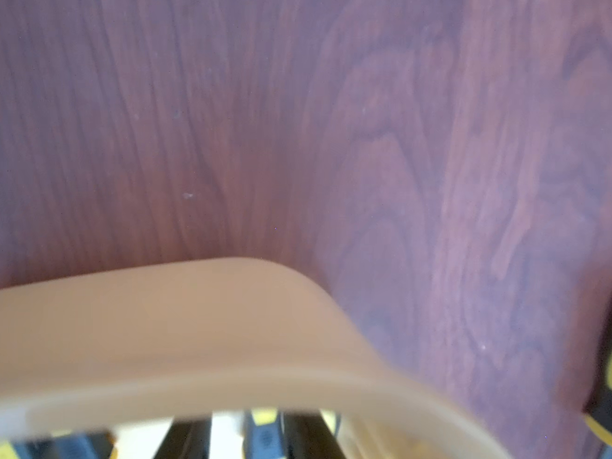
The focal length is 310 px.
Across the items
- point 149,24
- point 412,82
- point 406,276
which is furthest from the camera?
point 406,276

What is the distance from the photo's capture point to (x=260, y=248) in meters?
0.10

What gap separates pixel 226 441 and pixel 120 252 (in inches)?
3.18

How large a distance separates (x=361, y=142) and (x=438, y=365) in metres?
0.09

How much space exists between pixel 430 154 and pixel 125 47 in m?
0.10

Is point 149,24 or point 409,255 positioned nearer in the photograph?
point 149,24

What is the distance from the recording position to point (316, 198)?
0.332 ft

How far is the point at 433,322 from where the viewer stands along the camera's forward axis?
12.7 cm

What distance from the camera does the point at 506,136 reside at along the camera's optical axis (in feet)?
0.36

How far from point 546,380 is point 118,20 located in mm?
195

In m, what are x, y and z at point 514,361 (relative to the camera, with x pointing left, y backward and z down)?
(-0.079, -0.141, 0.048)

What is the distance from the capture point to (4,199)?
3.09 inches

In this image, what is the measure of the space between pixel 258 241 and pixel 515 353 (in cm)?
11.1

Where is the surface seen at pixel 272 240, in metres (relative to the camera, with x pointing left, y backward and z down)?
(0.012, -0.102, 0.003)

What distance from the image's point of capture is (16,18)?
0.07 meters

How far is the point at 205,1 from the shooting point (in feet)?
0.25

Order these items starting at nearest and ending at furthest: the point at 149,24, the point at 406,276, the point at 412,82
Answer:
the point at 149,24 → the point at 412,82 → the point at 406,276

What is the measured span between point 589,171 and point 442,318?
0.07m

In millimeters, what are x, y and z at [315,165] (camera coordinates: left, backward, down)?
(-2, -98, -19)

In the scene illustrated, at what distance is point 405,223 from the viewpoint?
0.11 m

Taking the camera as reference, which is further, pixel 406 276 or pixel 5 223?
pixel 406 276

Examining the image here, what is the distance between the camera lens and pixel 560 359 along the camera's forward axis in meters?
0.14
